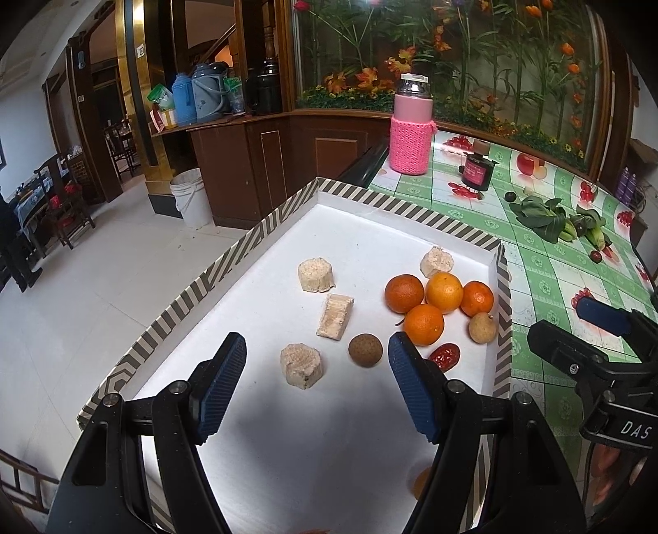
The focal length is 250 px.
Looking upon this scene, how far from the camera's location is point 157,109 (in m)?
1.213

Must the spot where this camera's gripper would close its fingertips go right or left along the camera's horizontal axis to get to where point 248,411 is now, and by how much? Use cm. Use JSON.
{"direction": "left", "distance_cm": 4.4}

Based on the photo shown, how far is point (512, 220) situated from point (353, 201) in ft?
0.893

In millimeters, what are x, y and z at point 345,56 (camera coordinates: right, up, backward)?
(144, 1080, -939)

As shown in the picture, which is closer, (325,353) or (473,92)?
(325,353)

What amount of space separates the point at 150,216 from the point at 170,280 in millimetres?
1057

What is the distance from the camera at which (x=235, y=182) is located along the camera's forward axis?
1.389 m

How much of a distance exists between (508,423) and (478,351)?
13.1 centimetres

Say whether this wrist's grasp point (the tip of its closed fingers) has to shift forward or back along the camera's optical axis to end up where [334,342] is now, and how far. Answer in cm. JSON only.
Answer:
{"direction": "forward", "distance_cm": 4.6}

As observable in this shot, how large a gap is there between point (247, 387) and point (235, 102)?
1528 millimetres

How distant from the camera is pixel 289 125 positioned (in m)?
1.219

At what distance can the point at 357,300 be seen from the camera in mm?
204

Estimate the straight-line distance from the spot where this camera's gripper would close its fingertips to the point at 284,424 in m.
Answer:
0.065

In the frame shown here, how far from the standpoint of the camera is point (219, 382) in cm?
8.0

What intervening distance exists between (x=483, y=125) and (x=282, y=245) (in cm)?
127.8

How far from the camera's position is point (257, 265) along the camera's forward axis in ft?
0.746

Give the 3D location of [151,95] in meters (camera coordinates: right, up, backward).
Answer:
(-1.067, 1.131, -1.083)

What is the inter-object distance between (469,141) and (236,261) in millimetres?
565

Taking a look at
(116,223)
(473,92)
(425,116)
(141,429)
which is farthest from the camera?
(116,223)

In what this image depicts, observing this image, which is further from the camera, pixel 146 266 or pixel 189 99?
pixel 146 266

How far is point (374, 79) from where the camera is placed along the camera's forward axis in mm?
949

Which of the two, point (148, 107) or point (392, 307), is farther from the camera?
point (148, 107)

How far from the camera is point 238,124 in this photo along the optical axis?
3.663ft

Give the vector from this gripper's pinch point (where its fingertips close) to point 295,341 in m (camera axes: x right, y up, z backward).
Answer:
(-0.015, -0.017, -0.047)

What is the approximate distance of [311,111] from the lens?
112.3 centimetres

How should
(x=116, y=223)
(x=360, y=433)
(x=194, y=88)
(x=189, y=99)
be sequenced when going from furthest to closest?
(x=116, y=223) → (x=189, y=99) → (x=194, y=88) → (x=360, y=433)

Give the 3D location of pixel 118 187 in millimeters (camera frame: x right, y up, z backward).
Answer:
(-2724, 1129, -2563)
